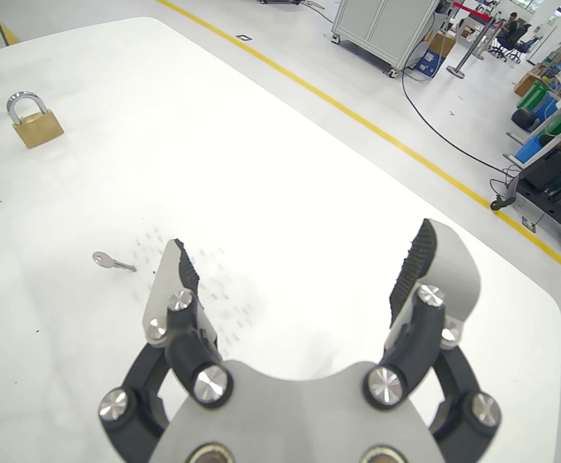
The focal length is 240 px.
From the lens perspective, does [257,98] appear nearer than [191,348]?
No

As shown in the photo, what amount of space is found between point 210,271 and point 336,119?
178.8 cm

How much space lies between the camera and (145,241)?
0.246 m

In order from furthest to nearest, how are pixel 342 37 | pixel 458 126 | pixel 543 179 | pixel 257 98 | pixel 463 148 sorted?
pixel 342 37, pixel 458 126, pixel 463 148, pixel 543 179, pixel 257 98

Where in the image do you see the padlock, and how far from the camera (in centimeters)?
[34,120], 26.0 centimeters

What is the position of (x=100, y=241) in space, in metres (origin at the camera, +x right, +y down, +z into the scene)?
(-0.182, 0.010, 0.237)

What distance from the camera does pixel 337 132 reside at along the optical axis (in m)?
1.640

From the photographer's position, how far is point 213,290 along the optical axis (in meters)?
0.235

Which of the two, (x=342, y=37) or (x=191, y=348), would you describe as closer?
(x=191, y=348)

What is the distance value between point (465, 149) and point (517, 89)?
3.284m

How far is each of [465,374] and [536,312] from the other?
39.2 cm

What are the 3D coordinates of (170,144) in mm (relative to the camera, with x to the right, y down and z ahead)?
(-151, -119, 322)

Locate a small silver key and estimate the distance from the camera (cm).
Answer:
(112, 261), 22.1 cm

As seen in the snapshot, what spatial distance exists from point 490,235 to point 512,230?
0.877ft

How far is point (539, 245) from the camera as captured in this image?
4.930 feet

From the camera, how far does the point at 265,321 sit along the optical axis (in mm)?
230

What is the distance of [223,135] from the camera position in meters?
0.353

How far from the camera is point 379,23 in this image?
7.416ft

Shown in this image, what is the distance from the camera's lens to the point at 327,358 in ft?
0.737
